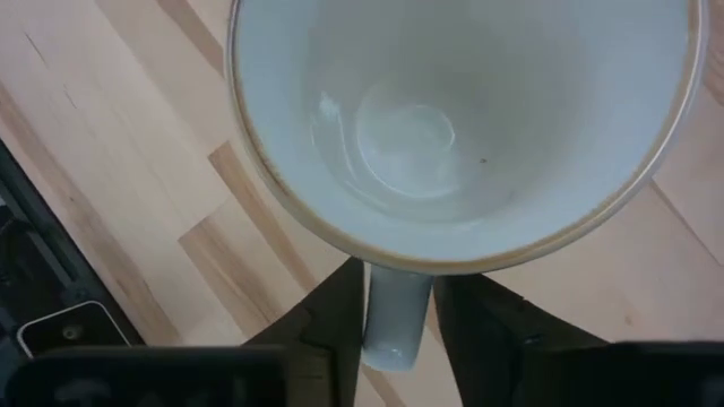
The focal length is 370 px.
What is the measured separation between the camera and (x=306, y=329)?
0.208 ft

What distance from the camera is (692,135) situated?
0.178m

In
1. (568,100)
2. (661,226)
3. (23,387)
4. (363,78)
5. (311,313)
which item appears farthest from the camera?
(661,226)

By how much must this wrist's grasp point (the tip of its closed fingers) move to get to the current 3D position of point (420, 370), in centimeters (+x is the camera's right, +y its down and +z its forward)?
(2.0, 7.0, 8.8)

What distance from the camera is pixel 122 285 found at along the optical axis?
0.704 ft

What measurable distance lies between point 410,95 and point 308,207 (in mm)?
61

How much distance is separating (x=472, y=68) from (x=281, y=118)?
61mm

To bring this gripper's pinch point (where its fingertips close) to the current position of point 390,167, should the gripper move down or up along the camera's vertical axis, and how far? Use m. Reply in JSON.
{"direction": "up", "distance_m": 0.031}

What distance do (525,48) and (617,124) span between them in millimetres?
34

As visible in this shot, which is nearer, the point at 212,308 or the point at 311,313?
the point at 311,313

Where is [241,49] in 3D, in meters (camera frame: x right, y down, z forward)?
(-0.027, -0.035, 0.083)

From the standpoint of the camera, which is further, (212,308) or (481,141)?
(212,308)

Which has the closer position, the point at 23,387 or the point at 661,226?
the point at 23,387

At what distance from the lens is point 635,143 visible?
0.076m

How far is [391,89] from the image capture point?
4.68 inches

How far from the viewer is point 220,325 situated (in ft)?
0.685

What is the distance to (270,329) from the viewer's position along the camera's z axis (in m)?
0.065

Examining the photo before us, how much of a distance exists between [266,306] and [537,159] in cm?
16.2

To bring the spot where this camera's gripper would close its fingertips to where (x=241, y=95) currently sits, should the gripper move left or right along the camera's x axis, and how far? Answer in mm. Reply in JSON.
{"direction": "left", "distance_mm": 37}

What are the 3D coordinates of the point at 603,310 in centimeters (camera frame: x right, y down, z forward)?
(12.3, 5.4, 18.6)

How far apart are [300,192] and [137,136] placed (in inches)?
7.03

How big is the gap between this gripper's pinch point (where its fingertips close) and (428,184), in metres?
0.030

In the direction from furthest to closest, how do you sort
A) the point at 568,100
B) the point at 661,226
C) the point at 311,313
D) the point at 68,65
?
the point at 68,65
the point at 661,226
the point at 568,100
the point at 311,313

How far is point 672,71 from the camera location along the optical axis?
0.237ft

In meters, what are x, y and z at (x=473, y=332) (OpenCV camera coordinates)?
(0.023, 0.026, 0.075)

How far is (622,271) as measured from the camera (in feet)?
0.604

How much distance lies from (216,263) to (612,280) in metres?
0.210
